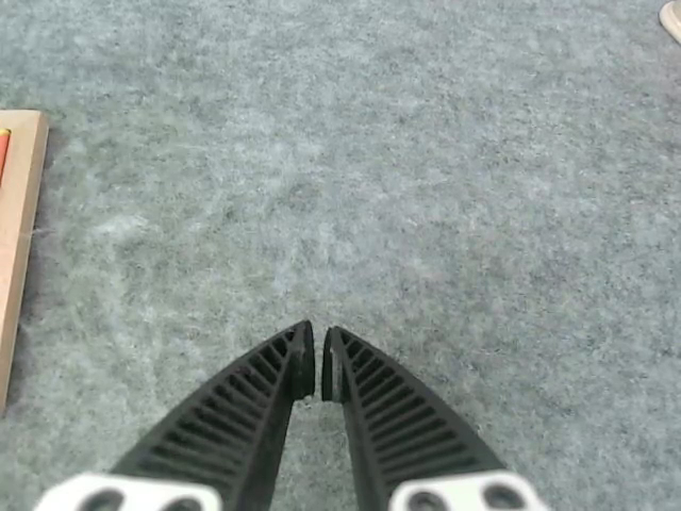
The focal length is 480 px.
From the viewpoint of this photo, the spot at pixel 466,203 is 8.2 inches away.
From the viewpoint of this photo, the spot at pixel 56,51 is 8.5 inches away.
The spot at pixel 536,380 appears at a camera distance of 7.1 inches.
